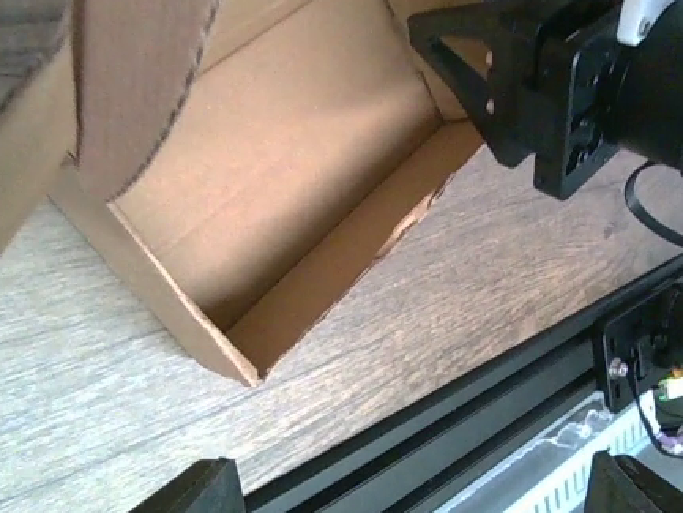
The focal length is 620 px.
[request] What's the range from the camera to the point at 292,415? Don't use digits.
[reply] Twenty-eight centimetres
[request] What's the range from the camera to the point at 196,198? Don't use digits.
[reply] Twenty-five centimetres
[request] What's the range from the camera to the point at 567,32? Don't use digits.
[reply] Twenty-one centimetres
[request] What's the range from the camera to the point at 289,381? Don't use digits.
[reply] Twenty-eight centimetres
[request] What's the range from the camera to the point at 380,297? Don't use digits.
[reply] Thirty-one centimetres
